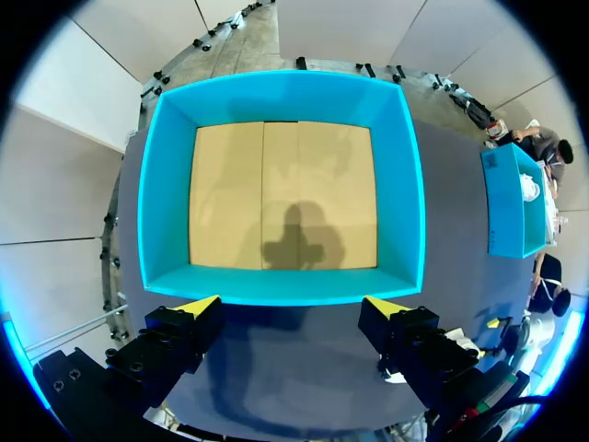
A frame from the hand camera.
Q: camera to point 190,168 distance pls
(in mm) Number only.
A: 331
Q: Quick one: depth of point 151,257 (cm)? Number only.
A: 22
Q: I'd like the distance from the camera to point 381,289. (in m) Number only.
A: 0.22
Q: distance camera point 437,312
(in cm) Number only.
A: 35
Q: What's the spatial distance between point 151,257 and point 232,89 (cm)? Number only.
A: 27
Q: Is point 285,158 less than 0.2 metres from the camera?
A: no
